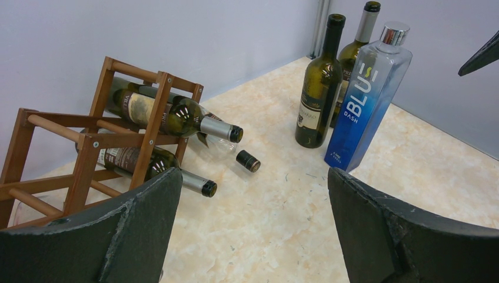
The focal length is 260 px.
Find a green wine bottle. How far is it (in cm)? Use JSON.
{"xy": [184, 121], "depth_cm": 43.9}
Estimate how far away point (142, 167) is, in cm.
40.6
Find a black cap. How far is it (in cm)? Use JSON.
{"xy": [245, 158], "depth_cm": 53.3}
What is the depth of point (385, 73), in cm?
36.8
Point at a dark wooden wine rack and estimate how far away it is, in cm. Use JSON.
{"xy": [13, 188], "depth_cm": 34.8}
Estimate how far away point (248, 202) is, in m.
0.513
